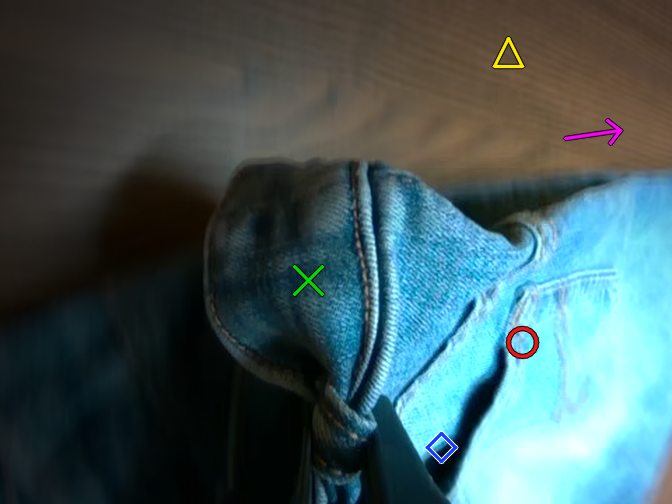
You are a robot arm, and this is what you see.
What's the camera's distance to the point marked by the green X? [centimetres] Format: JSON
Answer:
{"value_cm": 9.2}
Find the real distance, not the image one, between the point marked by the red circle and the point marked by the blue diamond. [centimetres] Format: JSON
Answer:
{"value_cm": 7.9}
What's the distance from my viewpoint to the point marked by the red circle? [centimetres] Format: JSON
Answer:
{"value_cm": 27.0}
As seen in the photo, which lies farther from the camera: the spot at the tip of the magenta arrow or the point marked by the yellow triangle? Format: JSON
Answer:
{"value": "spot at the tip of the magenta arrow"}
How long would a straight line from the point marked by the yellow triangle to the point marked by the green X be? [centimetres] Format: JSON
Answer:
{"value_cm": 20.0}
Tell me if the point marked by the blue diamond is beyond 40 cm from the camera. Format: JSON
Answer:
{"value": false}
